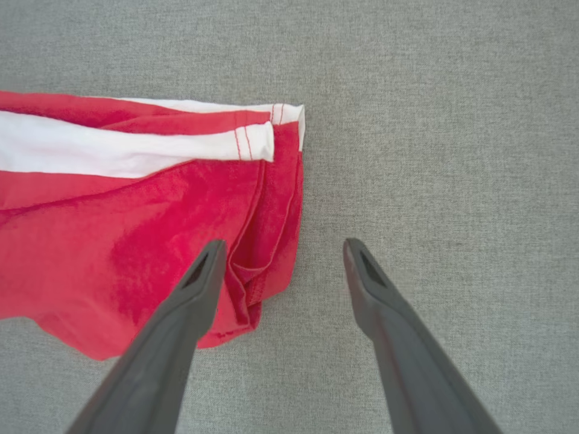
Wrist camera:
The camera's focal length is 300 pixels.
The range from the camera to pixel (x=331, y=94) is 17 cm.
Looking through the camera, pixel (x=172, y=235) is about 15 cm away.
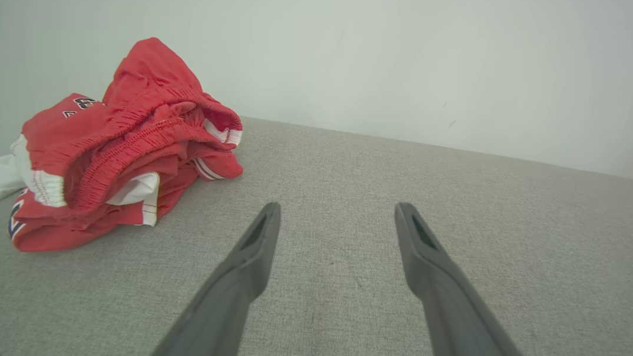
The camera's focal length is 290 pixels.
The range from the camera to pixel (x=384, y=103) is 56 cm.
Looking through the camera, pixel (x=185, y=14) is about 49 cm away.
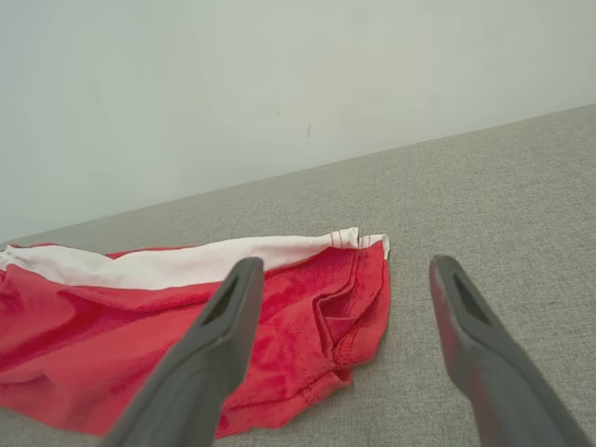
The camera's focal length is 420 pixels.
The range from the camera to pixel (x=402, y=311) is 23 cm.
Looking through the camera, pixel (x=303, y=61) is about 53 cm away.
